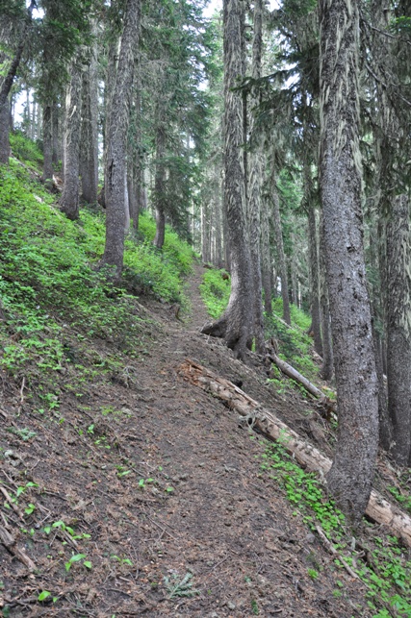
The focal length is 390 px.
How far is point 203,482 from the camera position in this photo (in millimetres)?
4500

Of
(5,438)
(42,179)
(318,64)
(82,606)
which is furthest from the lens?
(42,179)

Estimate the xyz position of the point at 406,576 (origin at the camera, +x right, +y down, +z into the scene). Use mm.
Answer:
(2376, 3160, 4609)

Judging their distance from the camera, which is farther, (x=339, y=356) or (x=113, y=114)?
(x=113, y=114)

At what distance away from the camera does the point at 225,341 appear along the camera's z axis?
887 cm

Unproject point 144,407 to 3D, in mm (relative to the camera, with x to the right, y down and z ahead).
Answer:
(-883, 1430, 5684)

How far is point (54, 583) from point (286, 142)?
276 inches

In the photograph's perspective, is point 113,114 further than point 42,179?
No

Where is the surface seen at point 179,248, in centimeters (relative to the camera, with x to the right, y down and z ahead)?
(-168, -391, 2519)

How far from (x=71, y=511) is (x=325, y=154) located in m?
4.84

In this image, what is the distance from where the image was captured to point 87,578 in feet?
9.00

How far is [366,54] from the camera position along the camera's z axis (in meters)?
5.68

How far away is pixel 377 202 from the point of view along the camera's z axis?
7.36 metres

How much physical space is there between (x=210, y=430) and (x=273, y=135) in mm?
5115

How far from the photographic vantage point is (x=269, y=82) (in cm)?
666

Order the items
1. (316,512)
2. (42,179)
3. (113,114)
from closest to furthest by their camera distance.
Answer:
(316,512), (113,114), (42,179)

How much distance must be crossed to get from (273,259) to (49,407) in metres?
27.3

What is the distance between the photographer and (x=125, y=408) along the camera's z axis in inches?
211

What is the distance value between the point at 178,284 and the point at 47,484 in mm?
13230

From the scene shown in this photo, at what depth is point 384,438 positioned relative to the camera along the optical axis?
8664 mm

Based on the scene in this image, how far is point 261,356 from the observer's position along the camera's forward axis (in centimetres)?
1063

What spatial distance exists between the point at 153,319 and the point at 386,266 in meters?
5.37
